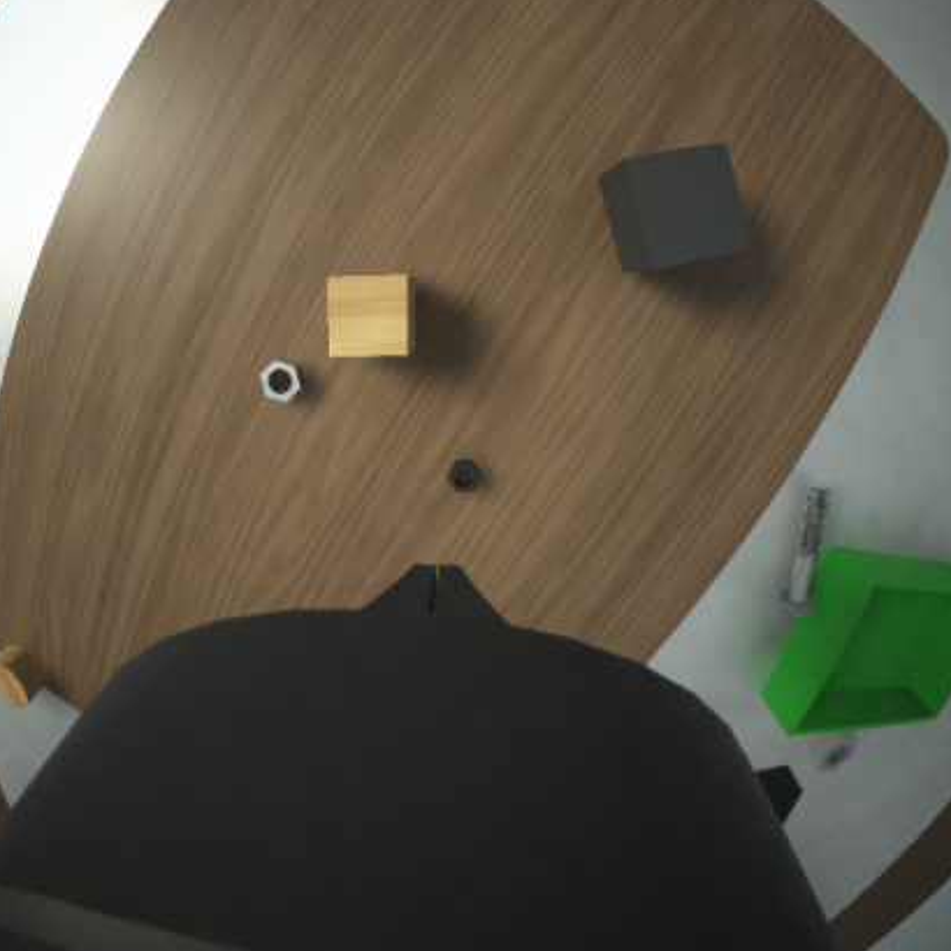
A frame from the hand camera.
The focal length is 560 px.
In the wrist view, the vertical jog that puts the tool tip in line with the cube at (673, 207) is 0.09 m up.
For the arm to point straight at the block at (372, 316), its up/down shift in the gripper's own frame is 0.05 m up.
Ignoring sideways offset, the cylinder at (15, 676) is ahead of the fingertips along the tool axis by 0.10 m.
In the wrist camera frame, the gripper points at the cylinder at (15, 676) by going down.
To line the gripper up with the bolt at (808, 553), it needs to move 0.18 m to the right.
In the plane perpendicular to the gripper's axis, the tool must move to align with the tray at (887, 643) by 0.28 m to the right and 0.15 m down.
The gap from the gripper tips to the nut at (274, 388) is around 0.14 m.
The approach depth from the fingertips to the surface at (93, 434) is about 0.12 m.
